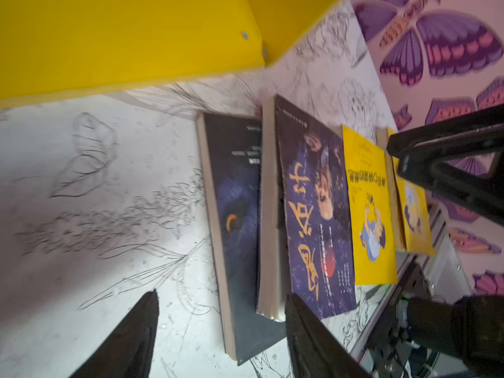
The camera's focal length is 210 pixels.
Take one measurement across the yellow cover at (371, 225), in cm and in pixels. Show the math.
Physical size ~ 21.1 cm
Edge pixels: (364, 138), (376, 283)
Size in pixels = sqrt((376 - 364)**2 + (283 - 138)**2) = 145 px
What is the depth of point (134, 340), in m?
0.070
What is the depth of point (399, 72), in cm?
47.0
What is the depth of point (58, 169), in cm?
15.5
